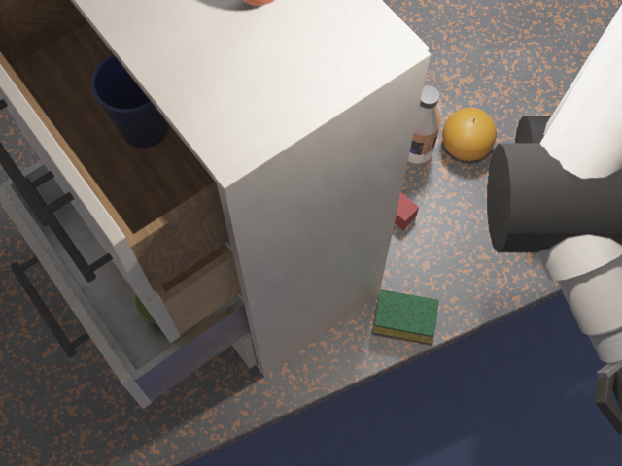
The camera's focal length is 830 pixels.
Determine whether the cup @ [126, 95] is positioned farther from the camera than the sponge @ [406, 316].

No

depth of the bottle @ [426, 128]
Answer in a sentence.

The picture puts the bottle @ [426, 128] at a depth of 48.0 in.

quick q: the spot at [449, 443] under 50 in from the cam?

No

